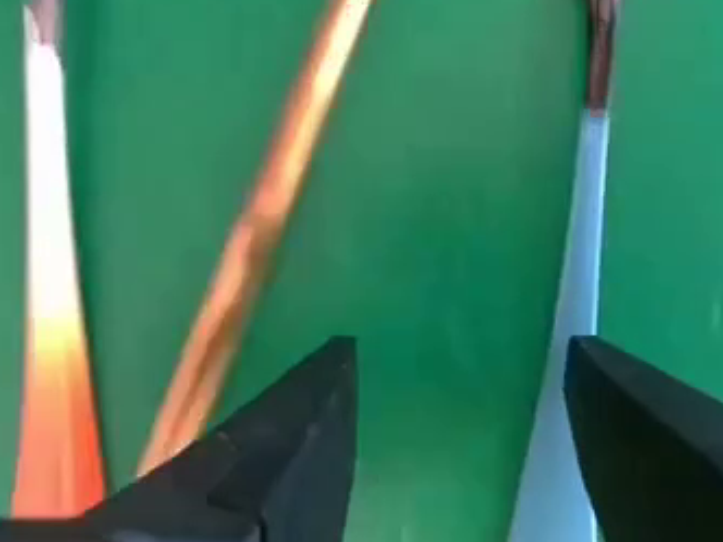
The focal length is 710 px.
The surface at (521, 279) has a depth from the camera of 0.119 m.
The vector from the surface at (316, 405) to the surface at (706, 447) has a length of 0.041 m.
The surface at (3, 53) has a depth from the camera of 0.129 m.
